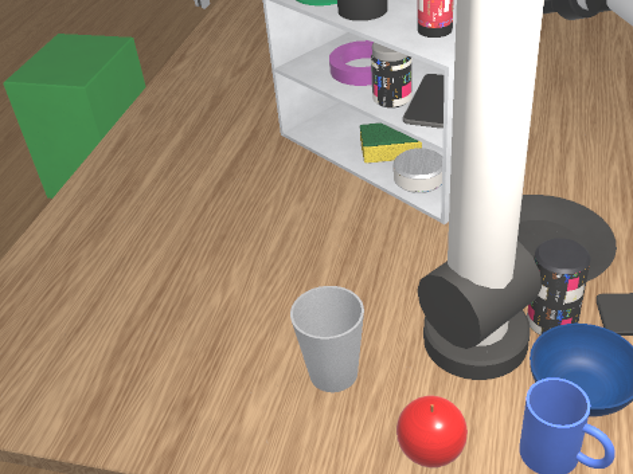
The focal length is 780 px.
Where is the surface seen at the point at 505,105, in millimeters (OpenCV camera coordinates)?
(181, -125, 737)

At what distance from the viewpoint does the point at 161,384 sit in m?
1.000

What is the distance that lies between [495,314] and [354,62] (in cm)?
60.0

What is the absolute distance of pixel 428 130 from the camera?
3.770 feet

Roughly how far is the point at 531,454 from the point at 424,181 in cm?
51.0

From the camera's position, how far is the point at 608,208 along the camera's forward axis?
3.909 feet

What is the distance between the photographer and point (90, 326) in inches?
42.95

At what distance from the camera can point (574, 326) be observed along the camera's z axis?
954mm

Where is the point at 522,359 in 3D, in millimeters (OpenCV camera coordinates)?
(257, 153, 965)

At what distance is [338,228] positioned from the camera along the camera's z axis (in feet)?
3.968

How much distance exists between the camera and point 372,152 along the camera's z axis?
1.311 m

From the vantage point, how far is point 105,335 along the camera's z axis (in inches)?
42.38

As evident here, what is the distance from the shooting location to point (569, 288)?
0.937m

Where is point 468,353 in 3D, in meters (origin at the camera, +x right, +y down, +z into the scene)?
(0.187, 0.143, 0.949)
